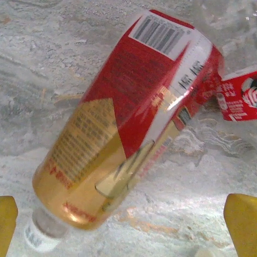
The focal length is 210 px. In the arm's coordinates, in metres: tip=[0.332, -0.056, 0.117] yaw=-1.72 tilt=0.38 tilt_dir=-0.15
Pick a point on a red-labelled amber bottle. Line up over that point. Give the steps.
Red-labelled amber bottle: at (124, 123)
Spot straight below the gripper: (118, 182)
Error right in the picture ≈ 0.004 m
Error up in the picture ≈ 0.037 m
Picture right, in the arm's axes = (cos(yaw), sin(yaw)) = (cos(-1.72), sin(-1.72)) = (-0.149, -0.989)
Picture up, in the arm's axes = (-sin(yaw), cos(yaw)) = (0.989, -0.149)
Move = error right · picture right + error up · picture up = 0.004 · (-0.149, -0.989) + 0.037 · (0.989, -0.149) = (0.036, -0.009) m
New position = tip + move = (0.332, -0.056) + (0.036, -0.009) = (0.368, -0.065) m
Distance to move = √(0.036² + (-0.009)²) = 0.037 m
Lined up already (within 0.02 m)? 0.037 ≥ 0.02, so no
